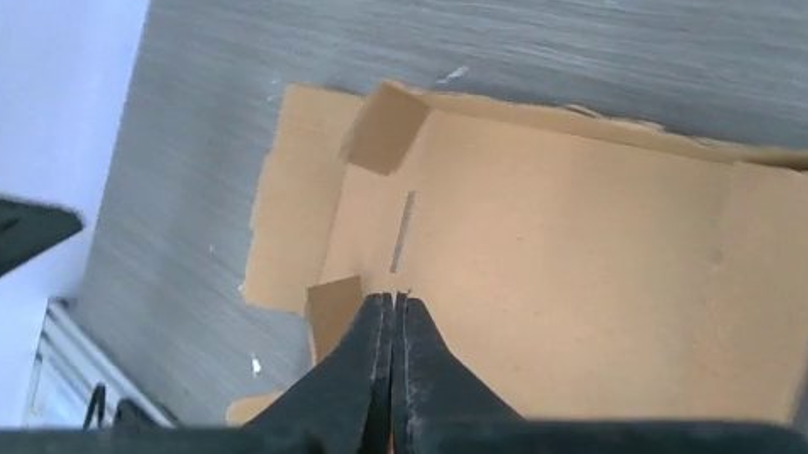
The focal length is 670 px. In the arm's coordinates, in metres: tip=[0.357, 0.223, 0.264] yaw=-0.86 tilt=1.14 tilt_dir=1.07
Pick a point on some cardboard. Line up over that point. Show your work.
Cardboard: at (614, 268)
Spot straight below the gripper: (690, 313)
Error right in the picture ≈ -0.039 m
Error up in the picture ≈ 0.025 m
Picture right, in the arm's axes = (cos(yaw), sin(yaw)) = (cos(-0.86), sin(-0.86)) = (0.652, -0.758)
Picture up, in the arm's axes = (-sin(yaw), cos(yaw)) = (0.758, 0.652)
Move = error right × picture right + error up × picture up = -0.039 × (0.652, -0.758) + 0.025 × (0.758, 0.652) = (-0.006, 0.046) m
New position = tip + move = (0.357, 0.223) + (-0.006, 0.046) = (0.351, 0.269) m
Distance to move = √((-0.006)² + 0.046²) = 0.046 m
Lined up already (within 0.02 m)? 0.046 ≥ 0.02, so no
